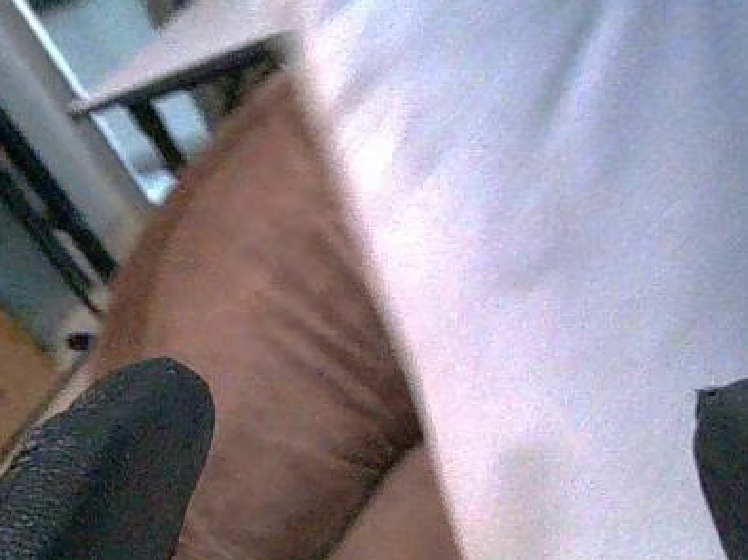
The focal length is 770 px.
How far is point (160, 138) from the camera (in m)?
0.989
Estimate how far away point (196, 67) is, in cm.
89.6
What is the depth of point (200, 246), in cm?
66.9
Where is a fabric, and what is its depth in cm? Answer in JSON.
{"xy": [238, 280], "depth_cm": 66.8}
